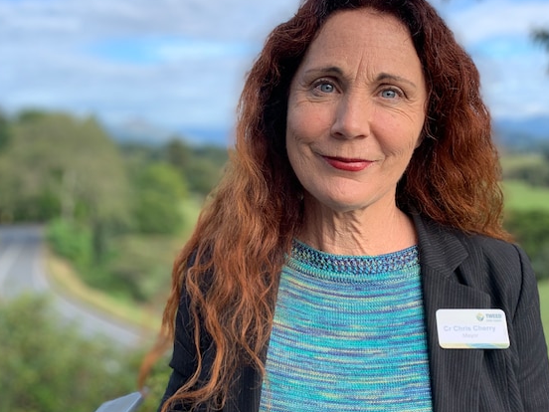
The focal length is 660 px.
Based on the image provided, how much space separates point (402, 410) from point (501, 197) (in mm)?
567

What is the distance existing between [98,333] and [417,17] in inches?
183

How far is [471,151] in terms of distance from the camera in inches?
57.5

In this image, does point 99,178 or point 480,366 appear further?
point 99,178

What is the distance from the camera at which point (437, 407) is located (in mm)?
1206

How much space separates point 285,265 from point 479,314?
39cm

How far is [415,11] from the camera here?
1.28 meters

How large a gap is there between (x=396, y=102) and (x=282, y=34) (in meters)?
0.26

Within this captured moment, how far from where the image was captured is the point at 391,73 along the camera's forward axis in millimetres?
1251

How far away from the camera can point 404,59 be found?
1.27 metres

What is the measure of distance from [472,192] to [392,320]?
1.22 ft

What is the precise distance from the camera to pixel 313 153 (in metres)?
1.27

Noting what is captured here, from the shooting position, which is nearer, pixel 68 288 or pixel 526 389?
pixel 526 389

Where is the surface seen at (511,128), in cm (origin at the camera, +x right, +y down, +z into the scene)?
(73, -24, 211)

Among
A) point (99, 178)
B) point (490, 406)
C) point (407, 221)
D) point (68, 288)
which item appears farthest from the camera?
point (99, 178)

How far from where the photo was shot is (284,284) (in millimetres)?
1364

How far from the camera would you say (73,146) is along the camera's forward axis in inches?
1207

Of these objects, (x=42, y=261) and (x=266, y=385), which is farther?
(x=42, y=261)

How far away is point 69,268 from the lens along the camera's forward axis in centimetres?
2705

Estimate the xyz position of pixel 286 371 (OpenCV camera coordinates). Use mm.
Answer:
(23, 316, 1262)

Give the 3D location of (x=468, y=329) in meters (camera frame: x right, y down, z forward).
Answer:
(0.36, 0.23, 1.24)

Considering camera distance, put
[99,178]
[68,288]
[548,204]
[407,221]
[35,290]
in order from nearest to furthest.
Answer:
[407,221], [35,290], [548,204], [68,288], [99,178]

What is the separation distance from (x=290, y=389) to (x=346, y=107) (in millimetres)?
536
